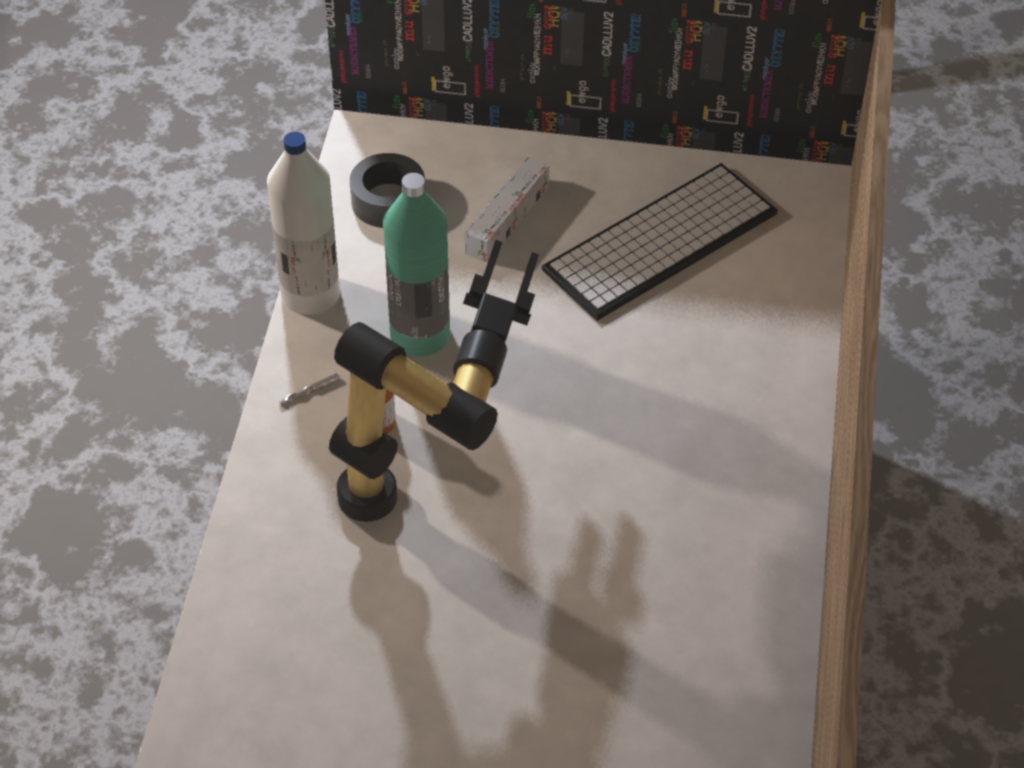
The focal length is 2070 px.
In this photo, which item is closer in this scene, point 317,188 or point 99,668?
point 317,188

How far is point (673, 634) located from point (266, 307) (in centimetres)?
156.1

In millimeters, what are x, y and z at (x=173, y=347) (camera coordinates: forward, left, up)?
(3936, 644, 69)

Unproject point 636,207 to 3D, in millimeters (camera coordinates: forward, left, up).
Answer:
(3178, -191, 271)

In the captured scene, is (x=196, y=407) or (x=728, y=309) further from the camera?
(x=196, y=407)

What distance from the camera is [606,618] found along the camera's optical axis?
106.19 inches

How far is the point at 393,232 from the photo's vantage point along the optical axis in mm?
2809

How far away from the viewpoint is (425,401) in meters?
2.595

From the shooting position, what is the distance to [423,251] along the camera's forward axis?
110.90 inches

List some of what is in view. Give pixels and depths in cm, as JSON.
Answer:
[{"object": "bottle", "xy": [417, 270], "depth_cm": 284.4}]

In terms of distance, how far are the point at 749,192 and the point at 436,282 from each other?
57.7 centimetres

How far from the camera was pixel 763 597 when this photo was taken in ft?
8.922

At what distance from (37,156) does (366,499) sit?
179.7cm

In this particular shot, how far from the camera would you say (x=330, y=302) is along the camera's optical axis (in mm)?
3034

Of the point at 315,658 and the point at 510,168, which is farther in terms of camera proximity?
the point at 510,168

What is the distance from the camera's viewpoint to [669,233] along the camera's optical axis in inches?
122.81

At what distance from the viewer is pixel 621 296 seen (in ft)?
9.977

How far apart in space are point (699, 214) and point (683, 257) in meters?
0.094
